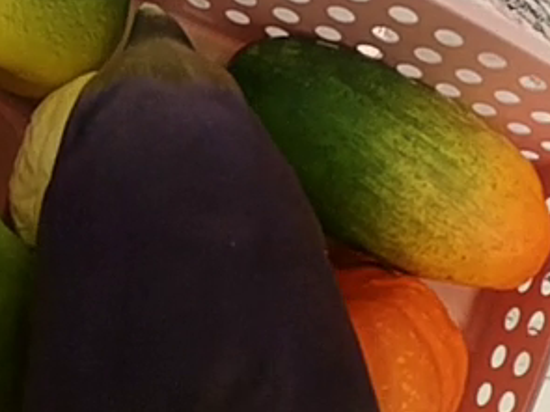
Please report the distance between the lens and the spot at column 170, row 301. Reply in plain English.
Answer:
It's roughly 8.7 centimetres from the lens.
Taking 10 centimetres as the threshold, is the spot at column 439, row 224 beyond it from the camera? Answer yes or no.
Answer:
yes
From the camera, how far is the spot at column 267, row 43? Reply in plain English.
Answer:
Maybe 20.1 centimetres.
